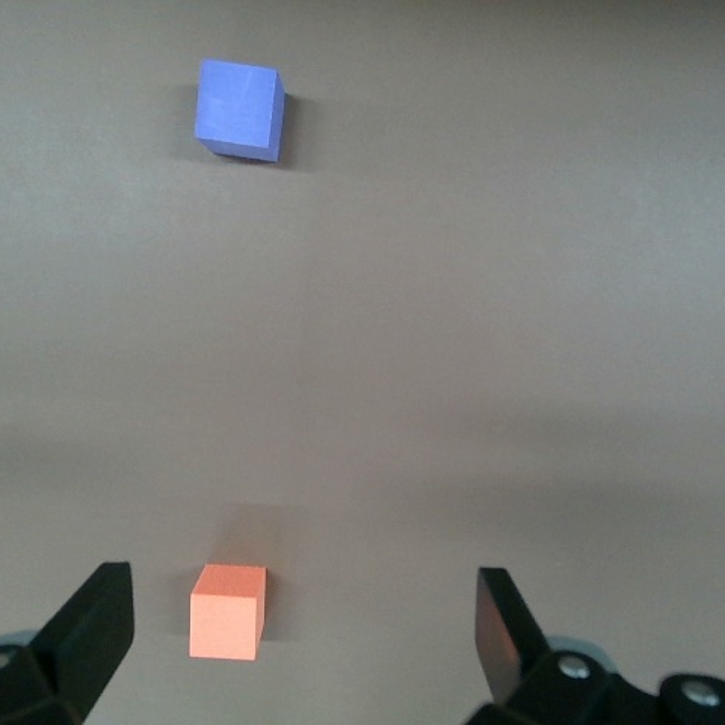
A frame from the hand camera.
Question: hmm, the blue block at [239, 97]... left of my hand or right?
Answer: left

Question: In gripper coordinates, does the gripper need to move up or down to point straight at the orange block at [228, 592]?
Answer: down

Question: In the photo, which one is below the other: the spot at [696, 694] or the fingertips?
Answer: the spot at [696, 694]

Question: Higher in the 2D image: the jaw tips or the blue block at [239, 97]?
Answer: the blue block at [239, 97]

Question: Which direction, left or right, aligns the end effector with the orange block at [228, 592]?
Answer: left

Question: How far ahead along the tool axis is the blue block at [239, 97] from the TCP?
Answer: 317 millimeters

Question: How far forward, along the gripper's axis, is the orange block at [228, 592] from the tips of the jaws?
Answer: 351 millimeters

